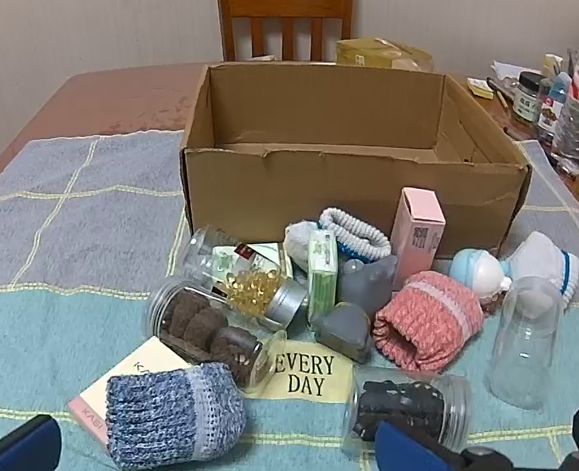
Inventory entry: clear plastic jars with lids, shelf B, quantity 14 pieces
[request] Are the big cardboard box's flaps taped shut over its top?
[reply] No, it's open.
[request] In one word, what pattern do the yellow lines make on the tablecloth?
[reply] Grid
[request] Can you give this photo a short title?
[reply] Assorted items by an open box
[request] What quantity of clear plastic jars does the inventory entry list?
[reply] 14 pieces
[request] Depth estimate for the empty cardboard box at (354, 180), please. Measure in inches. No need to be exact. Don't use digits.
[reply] fifteen inches
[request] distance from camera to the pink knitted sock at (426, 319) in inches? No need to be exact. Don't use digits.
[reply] thirteen inches
